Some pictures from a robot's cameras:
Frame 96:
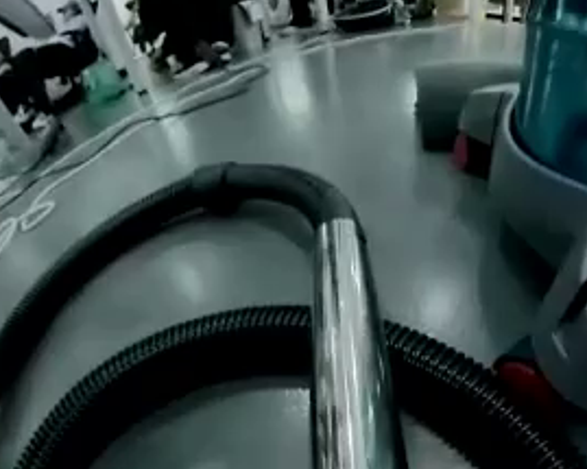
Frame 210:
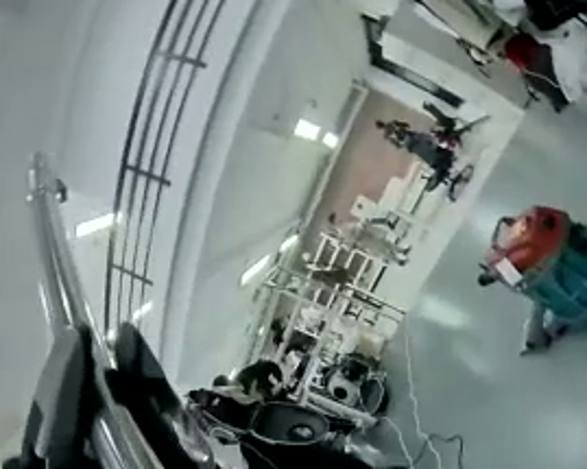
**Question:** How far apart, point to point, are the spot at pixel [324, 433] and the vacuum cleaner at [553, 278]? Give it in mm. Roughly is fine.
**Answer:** It's about 1582mm.

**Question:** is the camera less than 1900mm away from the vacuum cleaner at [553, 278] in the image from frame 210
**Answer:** yes

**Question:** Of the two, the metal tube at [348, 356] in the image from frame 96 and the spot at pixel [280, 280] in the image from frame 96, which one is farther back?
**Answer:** the spot at pixel [280, 280] in the image from frame 96

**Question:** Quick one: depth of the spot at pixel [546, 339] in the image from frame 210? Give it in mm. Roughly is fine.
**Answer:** It's about 1022mm away.

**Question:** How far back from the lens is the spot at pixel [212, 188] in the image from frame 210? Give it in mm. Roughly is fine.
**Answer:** 3698mm from the camera.

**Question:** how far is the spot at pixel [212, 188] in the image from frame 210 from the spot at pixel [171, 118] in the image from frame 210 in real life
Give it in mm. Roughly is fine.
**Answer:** I get 1005mm.

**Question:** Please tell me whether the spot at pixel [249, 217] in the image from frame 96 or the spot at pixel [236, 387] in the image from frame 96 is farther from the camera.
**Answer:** The spot at pixel [249, 217] in the image from frame 96, I'd say.

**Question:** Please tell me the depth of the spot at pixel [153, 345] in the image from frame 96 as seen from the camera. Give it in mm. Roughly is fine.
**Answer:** Approximately 224mm.

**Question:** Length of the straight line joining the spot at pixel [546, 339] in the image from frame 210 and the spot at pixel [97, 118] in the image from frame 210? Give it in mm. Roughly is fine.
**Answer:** 5064mm

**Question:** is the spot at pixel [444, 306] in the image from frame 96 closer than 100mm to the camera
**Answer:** no

